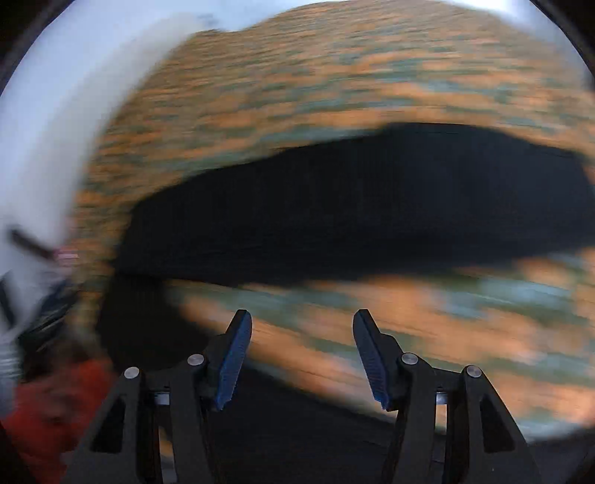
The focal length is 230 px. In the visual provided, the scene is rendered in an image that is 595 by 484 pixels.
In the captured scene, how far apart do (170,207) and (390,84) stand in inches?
14.72

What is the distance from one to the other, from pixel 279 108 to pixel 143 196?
13.27 inches

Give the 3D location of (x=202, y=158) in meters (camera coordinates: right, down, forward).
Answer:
(-0.171, -0.161, 0.336)

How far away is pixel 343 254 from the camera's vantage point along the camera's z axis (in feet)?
0.644

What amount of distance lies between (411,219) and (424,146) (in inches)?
3.32

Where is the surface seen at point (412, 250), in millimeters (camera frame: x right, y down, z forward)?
(92, -3, 174)

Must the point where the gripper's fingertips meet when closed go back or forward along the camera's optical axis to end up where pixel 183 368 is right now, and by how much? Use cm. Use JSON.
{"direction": "back", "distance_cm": 6.2}

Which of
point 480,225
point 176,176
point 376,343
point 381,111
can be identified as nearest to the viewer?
point 376,343

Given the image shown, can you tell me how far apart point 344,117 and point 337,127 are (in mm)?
20

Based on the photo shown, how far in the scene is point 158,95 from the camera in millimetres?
644

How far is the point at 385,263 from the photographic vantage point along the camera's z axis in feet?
0.591

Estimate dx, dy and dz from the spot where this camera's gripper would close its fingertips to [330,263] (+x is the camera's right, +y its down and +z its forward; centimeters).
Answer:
(2.3, -2.8, 6.9)

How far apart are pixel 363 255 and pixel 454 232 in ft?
0.279

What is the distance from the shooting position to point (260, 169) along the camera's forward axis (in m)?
0.257

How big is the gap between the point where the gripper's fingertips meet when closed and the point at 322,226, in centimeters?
10.2

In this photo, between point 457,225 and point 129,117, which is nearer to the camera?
point 457,225

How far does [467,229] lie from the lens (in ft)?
0.517

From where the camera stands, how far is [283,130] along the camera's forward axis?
26.5cm

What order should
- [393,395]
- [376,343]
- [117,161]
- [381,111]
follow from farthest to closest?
[117,161] → [381,111] → [376,343] → [393,395]

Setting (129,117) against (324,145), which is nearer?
(324,145)

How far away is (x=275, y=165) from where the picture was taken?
0.250m

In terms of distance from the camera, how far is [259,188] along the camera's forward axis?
0.248m

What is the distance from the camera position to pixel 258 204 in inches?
9.52

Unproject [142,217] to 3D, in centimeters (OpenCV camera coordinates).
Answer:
(-30.9, -7.0, 35.4)

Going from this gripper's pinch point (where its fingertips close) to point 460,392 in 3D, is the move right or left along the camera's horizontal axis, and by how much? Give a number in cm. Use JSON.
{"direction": "right", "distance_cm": 5.6}

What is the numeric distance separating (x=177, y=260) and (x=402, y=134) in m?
0.313

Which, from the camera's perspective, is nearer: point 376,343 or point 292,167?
point 376,343
